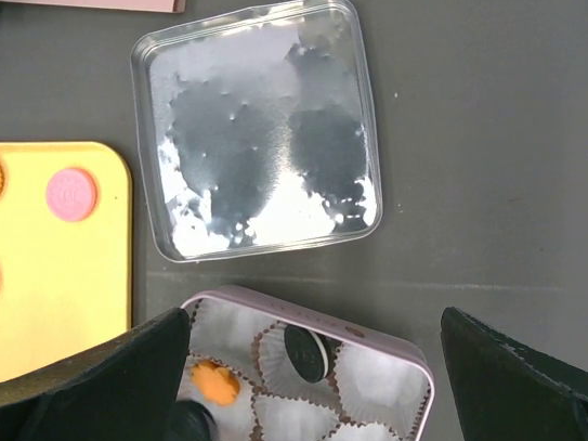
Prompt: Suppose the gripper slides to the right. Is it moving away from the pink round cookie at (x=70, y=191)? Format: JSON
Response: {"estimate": true}

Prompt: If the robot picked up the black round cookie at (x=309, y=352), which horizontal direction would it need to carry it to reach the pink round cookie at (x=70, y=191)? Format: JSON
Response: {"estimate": "left"}

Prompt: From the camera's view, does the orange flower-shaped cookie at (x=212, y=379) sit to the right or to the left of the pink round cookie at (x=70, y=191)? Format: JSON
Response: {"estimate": "right"}

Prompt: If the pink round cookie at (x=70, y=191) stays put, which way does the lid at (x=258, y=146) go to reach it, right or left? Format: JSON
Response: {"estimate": "left"}

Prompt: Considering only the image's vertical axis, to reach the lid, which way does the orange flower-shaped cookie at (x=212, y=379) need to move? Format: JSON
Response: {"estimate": "up"}

